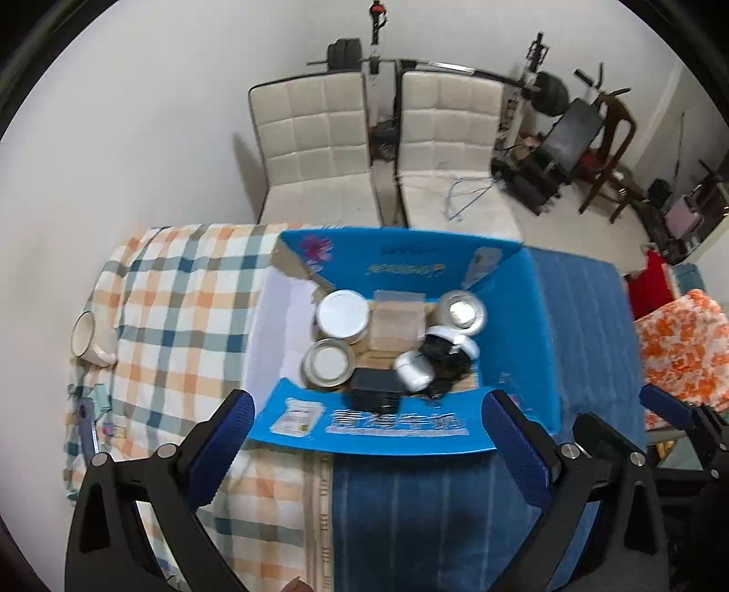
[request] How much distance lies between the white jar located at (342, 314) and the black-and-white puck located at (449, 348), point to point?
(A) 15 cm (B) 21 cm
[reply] A
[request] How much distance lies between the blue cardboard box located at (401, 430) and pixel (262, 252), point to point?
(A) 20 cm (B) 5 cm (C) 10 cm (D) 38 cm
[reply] D
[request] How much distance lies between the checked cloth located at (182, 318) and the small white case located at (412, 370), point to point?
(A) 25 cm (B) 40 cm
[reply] B
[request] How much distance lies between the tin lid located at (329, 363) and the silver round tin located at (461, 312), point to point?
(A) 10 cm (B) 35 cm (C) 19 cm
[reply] C
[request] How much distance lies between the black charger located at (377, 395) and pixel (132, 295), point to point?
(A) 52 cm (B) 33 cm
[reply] A
